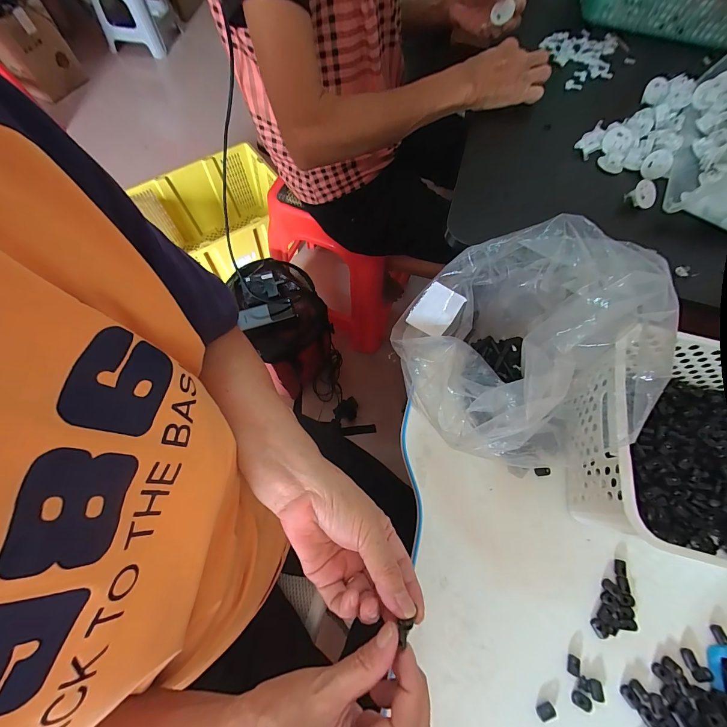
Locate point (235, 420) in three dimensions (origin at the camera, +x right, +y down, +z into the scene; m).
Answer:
(-0.110, 0.049, 0.288)

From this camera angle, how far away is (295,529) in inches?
9.80

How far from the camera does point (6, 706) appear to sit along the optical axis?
0.15m

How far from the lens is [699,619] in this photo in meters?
0.35

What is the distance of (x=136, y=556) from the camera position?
194mm

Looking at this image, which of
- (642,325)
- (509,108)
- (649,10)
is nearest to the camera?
(642,325)

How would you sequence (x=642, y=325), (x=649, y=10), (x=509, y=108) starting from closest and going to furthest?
(x=642, y=325) < (x=509, y=108) < (x=649, y=10)

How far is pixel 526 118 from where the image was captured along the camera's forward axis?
0.51 m

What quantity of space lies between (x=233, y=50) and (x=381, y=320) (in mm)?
721

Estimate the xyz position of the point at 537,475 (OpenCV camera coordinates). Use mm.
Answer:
(202, 130, 390)

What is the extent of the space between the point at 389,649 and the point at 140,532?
0.17 meters

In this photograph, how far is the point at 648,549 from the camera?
1.207 ft

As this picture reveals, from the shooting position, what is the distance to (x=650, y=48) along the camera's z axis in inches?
25.77

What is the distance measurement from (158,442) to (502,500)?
347mm

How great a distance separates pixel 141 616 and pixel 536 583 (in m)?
0.35

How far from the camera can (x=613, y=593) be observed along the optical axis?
0.35m

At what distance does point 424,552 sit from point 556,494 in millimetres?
167

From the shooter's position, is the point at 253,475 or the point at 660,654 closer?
the point at 253,475

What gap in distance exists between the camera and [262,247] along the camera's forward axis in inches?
44.24

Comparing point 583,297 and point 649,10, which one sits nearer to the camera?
point 583,297

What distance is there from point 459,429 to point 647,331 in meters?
0.16

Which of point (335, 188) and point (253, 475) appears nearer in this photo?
point (253, 475)

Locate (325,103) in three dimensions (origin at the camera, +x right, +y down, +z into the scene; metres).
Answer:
(-0.044, -0.302, 0.389)
